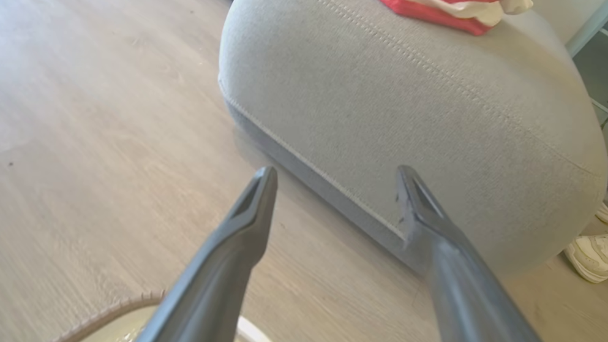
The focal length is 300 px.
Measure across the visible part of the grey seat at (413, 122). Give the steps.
Physical size ≈ 54.6 cm
Endpoints: (219, 63), (606, 181)
Size in pixels = √((606 − 219)² + (181 − 63)²) = 405 px
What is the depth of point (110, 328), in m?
0.230
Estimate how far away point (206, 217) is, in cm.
46.6
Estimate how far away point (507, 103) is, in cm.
33.1
